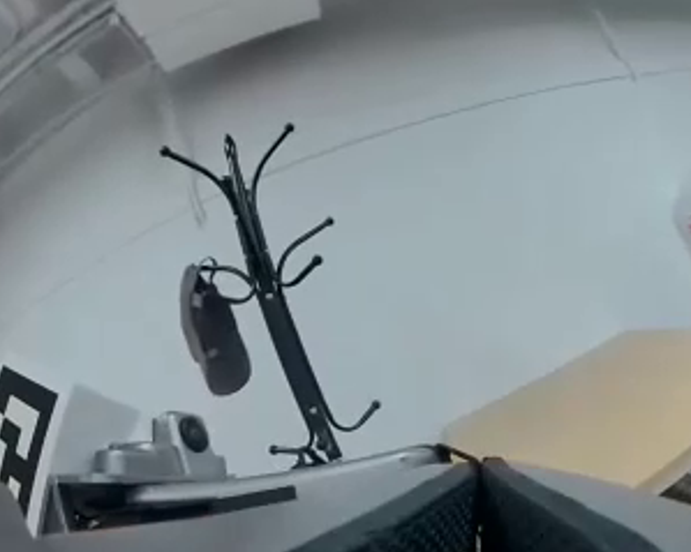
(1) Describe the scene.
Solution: A black rack with curved, ball-tipped hooks stands tilted in view against a pale wall, with a dark cap-like item hanging from it. Below it are a silver device with a round dark lens and a board with a black and white pattern. A pale yellow surface is at the right, and dark gripper parts show at the bottom edge.
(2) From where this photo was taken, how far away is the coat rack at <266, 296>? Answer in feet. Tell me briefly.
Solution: Approximately 2.5 ft.
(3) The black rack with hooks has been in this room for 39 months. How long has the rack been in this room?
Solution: The rack has been in this room for 39 months.
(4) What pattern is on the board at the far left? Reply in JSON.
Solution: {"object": "board at the far left", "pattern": "blocky black and white marker"}
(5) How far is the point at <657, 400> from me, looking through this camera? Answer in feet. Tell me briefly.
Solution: Close to 1.9 ft.
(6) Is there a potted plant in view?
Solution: No, there isn't one.
